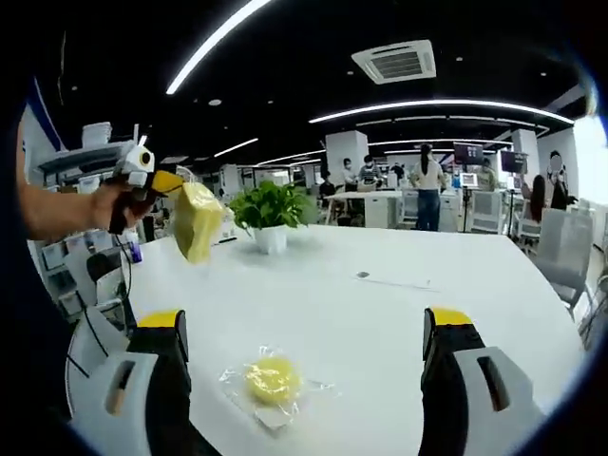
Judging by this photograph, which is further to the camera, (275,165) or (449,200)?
(275,165)

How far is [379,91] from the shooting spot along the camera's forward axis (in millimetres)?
3015

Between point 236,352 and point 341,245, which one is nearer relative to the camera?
point 236,352

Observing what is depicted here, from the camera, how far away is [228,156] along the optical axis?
226.87 inches

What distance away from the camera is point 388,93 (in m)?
3.038

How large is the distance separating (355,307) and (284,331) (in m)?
0.180

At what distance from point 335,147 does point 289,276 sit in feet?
18.191

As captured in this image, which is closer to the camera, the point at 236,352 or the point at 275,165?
the point at 236,352

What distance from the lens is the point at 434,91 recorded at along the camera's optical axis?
2566mm

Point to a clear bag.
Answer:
[269,380]

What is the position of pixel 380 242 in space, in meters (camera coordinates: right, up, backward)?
(0.349, -0.084, -0.885)

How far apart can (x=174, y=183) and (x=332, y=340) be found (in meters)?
0.390

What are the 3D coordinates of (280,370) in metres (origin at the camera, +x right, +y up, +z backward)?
(-0.037, -0.216, -0.239)

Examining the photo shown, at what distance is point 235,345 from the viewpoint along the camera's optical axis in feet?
1.119

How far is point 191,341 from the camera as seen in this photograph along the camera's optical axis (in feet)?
1.107

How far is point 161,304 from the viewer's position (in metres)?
0.475

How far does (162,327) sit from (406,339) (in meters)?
0.393

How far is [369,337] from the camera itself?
33.7 cm
